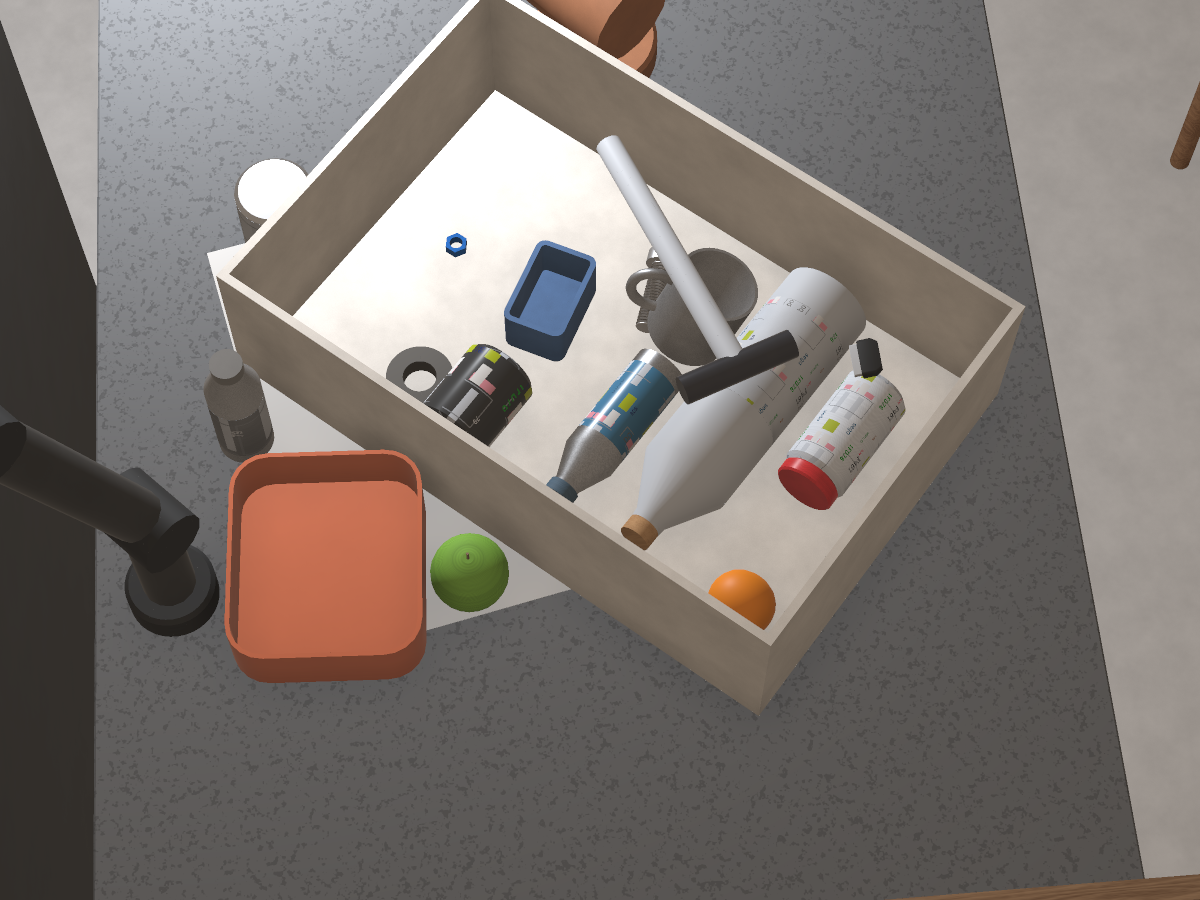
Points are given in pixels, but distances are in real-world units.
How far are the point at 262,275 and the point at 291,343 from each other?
0.288 feet

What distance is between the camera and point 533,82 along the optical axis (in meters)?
2.45

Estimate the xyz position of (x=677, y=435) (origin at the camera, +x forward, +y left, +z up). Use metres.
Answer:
(2.242, -0.070, 0.013)

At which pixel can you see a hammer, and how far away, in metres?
[693,291], 2.261 metres

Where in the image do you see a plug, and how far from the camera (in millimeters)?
[866, 358], 2298 millimeters

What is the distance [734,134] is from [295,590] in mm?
580

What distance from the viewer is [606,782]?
220.0cm

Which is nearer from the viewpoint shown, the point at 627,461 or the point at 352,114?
the point at 627,461

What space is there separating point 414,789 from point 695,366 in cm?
49.0

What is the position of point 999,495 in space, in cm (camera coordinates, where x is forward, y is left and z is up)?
(232.2, -37.2, -4.2)

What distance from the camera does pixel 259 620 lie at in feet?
7.42

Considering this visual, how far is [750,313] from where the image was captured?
2403 mm

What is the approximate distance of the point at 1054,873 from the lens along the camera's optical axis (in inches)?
85.21

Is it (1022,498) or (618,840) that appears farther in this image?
(1022,498)

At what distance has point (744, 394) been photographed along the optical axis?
2.26 meters

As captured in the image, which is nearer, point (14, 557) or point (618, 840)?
point (618, 840)

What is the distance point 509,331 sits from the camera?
2.36 metres

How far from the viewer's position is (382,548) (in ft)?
7.53

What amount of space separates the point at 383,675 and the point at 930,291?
1.991ft
